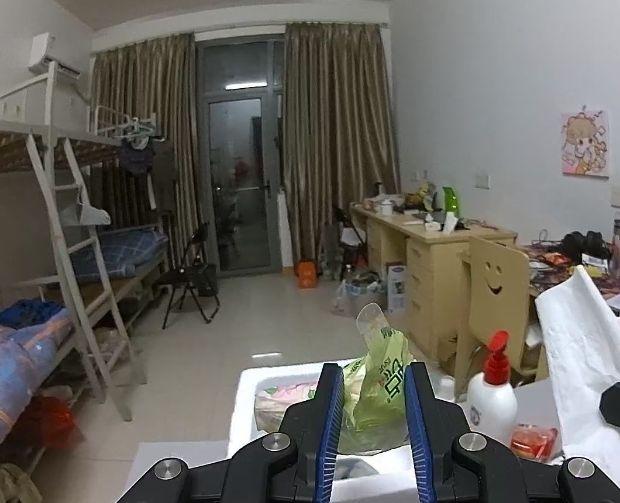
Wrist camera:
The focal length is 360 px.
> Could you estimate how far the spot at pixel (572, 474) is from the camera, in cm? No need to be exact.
5 centimetres
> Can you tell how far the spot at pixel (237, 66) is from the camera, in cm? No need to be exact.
352 centimetres
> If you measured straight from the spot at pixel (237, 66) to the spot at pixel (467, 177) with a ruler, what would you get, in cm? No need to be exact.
272 centimetres
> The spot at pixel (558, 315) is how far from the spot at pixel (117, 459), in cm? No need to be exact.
177 centimetres
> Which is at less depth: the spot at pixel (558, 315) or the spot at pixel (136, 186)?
the spot at pixel (558, 315)
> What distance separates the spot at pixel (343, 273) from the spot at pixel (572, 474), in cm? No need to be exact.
317 centimetres
